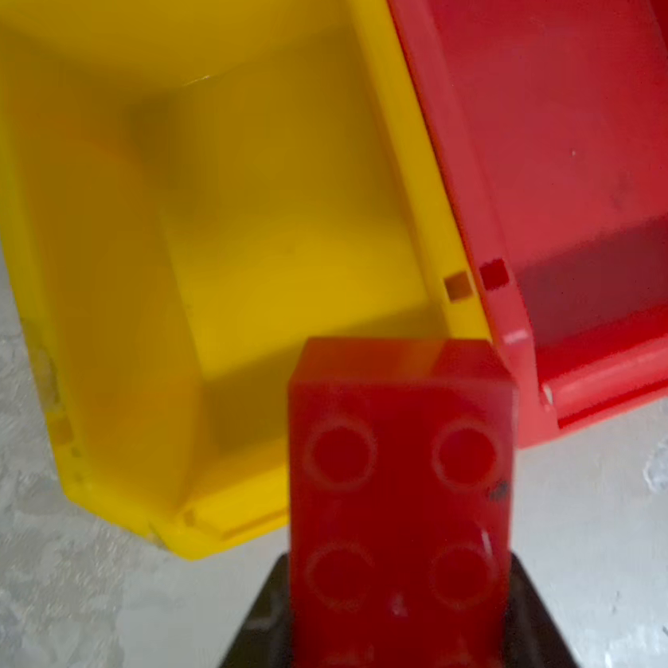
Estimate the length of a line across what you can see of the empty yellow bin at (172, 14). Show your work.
True size ≈ 11.9 cm
Edge pixels: (10, 280), (427, 149)
Size in the image = sqrt((427 - 10)^2 + (280 - 149)^2) = 437 px
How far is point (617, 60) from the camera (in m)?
0.21
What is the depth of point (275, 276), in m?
0.22
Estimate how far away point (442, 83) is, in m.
0.14
